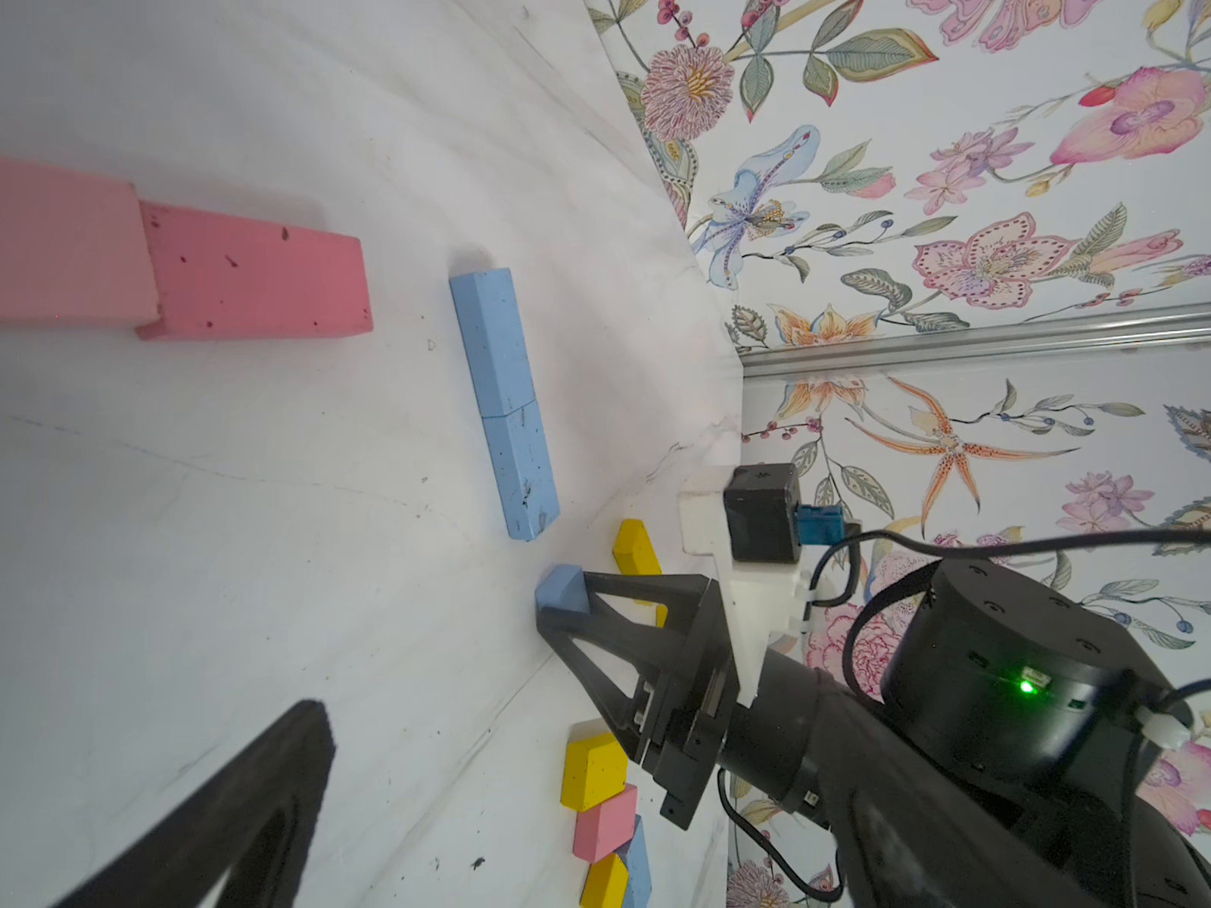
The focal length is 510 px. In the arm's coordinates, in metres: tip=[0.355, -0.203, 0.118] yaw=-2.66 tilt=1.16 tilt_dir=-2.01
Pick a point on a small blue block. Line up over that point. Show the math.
Small blue block: at (636, 853)
Going straight down, the gripper lands at: (247, 653)
Gap right in the picture ≈ 0.257 m
Gap up in the picture ≈ -0.178 m
Picture right, in the arm's axes = (cos(yaw), sin(yaw)) = (cos(-2.66), sin(-2.66)) = (-0.886, -0.463)
Picture up, in the arm's axes = (-sin(yaw), cos(yaw)) = (0.463, -0.886)
Move = gap right × picture right + gap up × picture up = 0.257 × (-0.886, -0.463) + (-0.178) × (0.463, -0.886) = (-0.310, 0.039) m
Goal = tip + move = (0.355, -0.203) + (-0.310, 0.039) = (0.045, -0.164) m
Length of the move = √((-0.310)² + 0.039²) = 0.312 m
Lined up before moving (within 0.02 m)? 0.312 ≥ 0.02, so no
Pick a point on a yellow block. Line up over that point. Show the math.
Yellow block: at (595, 767)
Going straight down, the gripper lands at: (247, 653)
Gap right in the picture ≈ 0.194 m
Gap up in the picture ≈ -0.102 m
Picture right, in the arm's axes = (cos(yaw), sin(yaw)) = (cos(-2.66), sin(-2.66)) = (-0.886, -0.463)
Picture up, in the arm's axes = (-sin(yaw), cos(yaw)) = (0.463, -0.886)
Move = gap right × picture right + gap up × picture up = 0.194 × (-0.886, -0.463) + (-0.102) × (0.463, -0.886) = (-0.219, 0.001) m
Goal = tip + move = (0.355, -0.203) + (-0.219, 0.001) = (0.136, -0.202) m
Length of the move = √((-0.219)² + 0.001²) = 0.219 m
Lined up before moving (within 0.02 m)? 0.219 ≥ 0.02, so no
